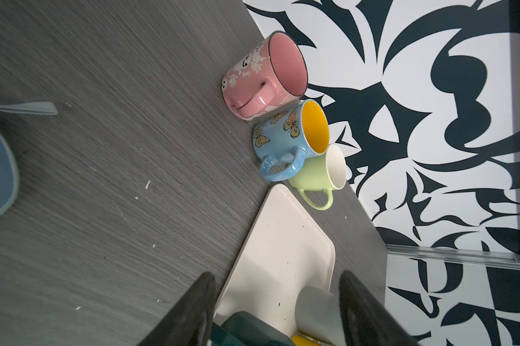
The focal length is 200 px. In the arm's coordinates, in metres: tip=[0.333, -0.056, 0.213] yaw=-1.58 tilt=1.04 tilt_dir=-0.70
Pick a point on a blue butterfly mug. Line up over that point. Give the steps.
Blue butterfly mug: pixel (290, 137)
Going straight down, the gripper lands at: (273, 285)
Gap right in the picture ≈ 0.148 m
Gap up in the picture ≈ 0.147 m
Picture right, in the arm's axes = (cos(yaw), sin(yaw)) = (cos(-1.58), sin(-1.58)) = (-0.009, -1.000)
Picture up, in the arm's axes = (-sin(yaw), cos(yaw)) = (1.000, -0.009)
Move = gap right × picture right + gap up × picture up = 0.148 × (-0.009, -1.000) + 0.147 × (1.000, -0.009) = (0.146, -0.149) m
New position = tip + move = (0.333, -0.056) + (0.146, -0.149) = (0.479, -0.205) m
Length of the move = √(0.146² + (-0.149)²) = 0.209 m
Already lined up (within 0.02 m)? 0.209 ≥ 0.02, so no
